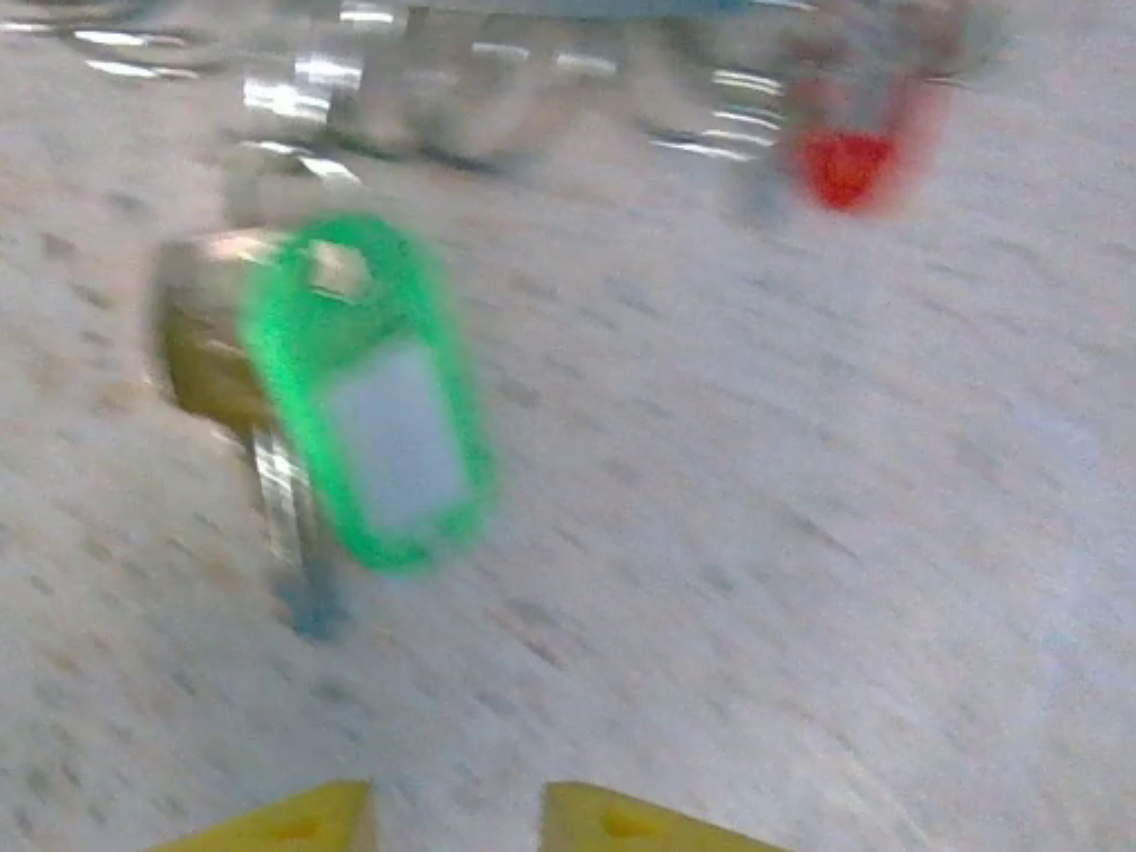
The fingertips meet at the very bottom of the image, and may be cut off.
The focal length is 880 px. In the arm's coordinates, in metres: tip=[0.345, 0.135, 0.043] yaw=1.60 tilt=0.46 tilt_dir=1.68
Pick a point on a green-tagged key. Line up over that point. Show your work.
Green-tagged key: at (349, 332)
Going straight down, the gripper lands at: (348, 658)
Error right in the image: about 0.002 m
Error up in the image: about 0.045 m
Image right, in the arm's axes = (cos(yaw), sin(yaw)) = (cos(1.60), sin(1.60)) = (-0.029, 1.000)
Image up, in the arm's axes = (-sin(yaw), cos(yaw)) = (-1.000, -0.029)
Move = error right * image right + error up * image up = 0.002 * (-0.029, 1.000) + 0.045 * (-1.000, -0.029) = (-0.045, 0.001) m
Goal = tip + move = (0.345, 0.135) + (-0.045, 0.001) = (0.300, 0.136) m
Length of the move = sqrt((-0.045)^2 + 0.001^2) = 0.045 m
Lined up before the move (within 0.02 m)? 0.045 >= 0.02, so no
